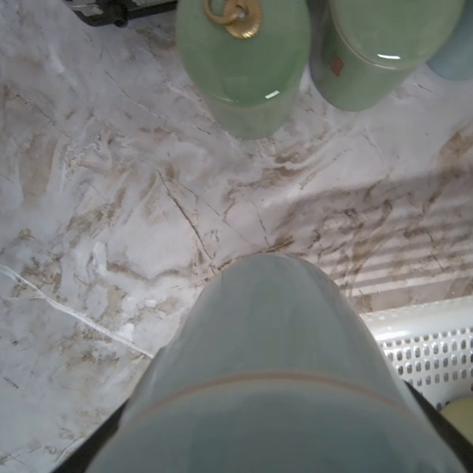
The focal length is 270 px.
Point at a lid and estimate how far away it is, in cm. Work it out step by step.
Location: (241, 71)
Opposite edges: (179, 53), (308, 53)
Size in pixels = 308 − 179 = 129 px
True size ≈ 7.4 cm
Distance from the camera = focal length × true size / size in pixels = 270 × 7.4 / 129 = 15.5 cm
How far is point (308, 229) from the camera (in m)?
0.255
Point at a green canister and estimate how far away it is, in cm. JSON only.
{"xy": [382, 36], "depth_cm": 15.2}
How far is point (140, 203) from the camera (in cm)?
24.9
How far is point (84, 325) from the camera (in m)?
0.264
